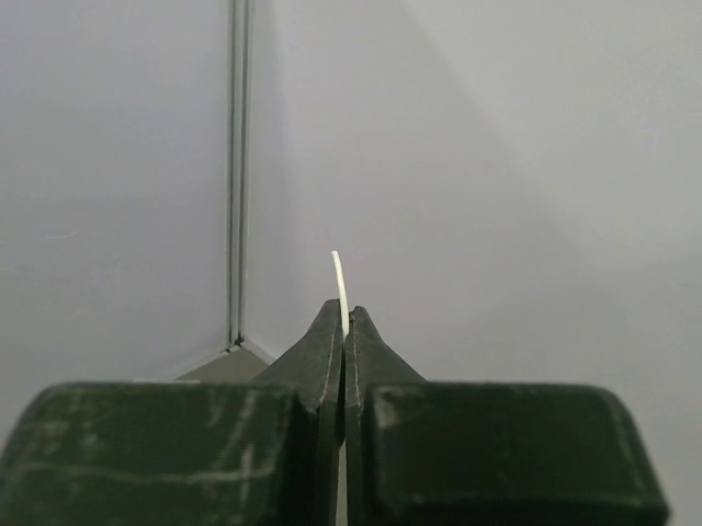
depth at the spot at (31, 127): 56 cm.
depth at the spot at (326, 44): 64 cm.
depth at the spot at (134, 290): 75 cm.
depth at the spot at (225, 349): 96 cm.
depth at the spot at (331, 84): 65 cm.
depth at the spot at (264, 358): 90 cm.
